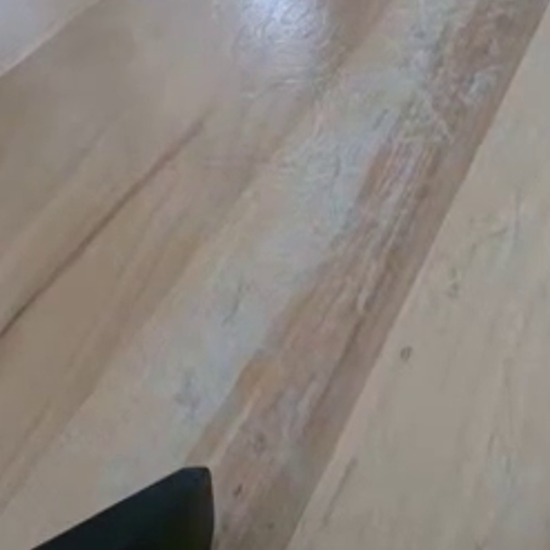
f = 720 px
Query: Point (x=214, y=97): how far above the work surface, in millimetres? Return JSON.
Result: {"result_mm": 0}
